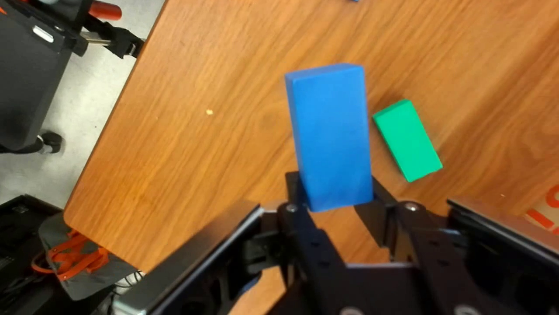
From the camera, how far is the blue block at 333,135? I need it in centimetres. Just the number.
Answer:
13.8
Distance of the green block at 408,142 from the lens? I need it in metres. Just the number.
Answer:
0.242
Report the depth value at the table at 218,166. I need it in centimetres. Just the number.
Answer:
28.8
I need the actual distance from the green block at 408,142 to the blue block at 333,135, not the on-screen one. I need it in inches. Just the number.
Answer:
5.0
